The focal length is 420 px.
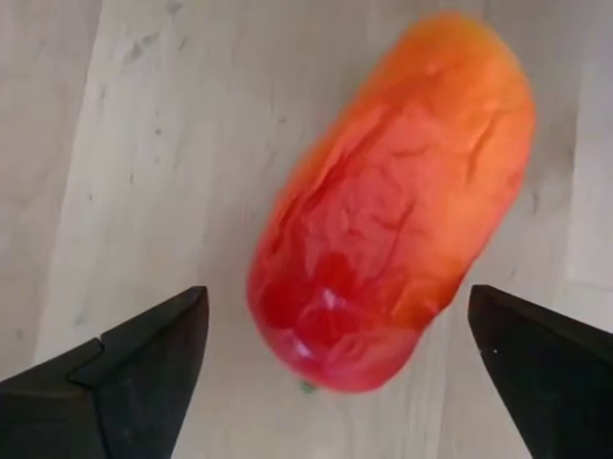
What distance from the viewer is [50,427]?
49 mm

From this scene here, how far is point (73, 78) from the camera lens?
0.447 feet

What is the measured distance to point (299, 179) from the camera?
0.357ft

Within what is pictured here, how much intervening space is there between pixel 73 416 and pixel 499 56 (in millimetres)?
122

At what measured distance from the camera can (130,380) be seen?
0.067 metres

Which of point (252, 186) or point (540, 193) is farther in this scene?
point (540, 193)

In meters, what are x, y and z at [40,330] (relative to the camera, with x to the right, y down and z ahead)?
(-0.085, 0.032, 0.128)

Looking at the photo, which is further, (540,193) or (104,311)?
(540,193)

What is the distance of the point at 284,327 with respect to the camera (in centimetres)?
10.1

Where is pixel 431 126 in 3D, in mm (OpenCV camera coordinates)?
(31, -26, 103)

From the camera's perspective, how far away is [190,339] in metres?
0.092

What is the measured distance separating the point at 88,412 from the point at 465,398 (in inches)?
5.45

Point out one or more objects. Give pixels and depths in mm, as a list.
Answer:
- long red-orange fruit (392, 211): 100 mm

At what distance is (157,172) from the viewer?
13.9 centimetres

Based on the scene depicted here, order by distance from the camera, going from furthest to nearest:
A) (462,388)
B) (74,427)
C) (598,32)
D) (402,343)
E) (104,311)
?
1. (598,32)
2. (462,388)
3. (104,311)
4. (402,343)
5. (74,427)

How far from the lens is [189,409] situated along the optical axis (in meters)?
0.135

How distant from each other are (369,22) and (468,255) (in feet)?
0.340

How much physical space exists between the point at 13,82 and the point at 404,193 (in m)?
0.130
